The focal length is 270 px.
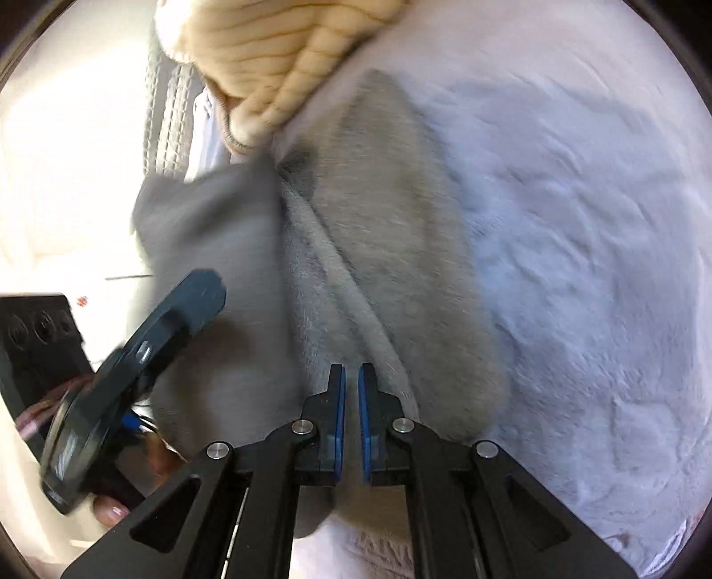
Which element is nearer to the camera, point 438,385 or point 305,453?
point 305,453

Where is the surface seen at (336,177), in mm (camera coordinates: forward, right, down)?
(135, -8, -67)

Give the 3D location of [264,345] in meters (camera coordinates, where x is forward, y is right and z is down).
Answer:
(0.144, -0.048, 0.023)

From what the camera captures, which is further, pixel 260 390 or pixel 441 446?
pixel 260 390

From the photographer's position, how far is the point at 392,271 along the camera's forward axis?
0.11 m

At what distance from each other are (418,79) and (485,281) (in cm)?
8.9

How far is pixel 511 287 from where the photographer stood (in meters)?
0.07

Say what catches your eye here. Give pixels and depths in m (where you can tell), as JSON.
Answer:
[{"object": "cream blanket", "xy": [276, 53]}, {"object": "bedspread", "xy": [578, 222], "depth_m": 0.052}, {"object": "garment", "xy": [378, 249], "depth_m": 0.118}]

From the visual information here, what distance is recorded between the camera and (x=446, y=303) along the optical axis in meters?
0.09

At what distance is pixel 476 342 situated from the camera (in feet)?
0.28

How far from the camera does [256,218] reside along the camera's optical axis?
0.544 feet

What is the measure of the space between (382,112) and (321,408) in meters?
0.13

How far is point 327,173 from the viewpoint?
0.14 meters

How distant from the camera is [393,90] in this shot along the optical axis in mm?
97

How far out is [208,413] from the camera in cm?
12.7

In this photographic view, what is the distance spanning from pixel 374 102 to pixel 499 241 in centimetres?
9.0

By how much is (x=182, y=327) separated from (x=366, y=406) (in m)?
0.09

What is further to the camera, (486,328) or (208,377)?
(208,377)
